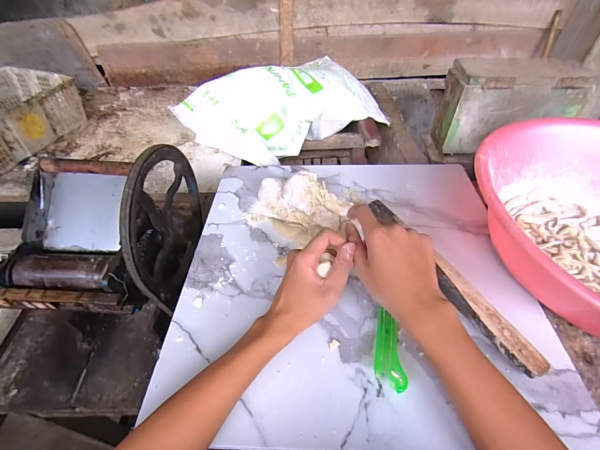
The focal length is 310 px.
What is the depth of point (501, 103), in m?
0.847
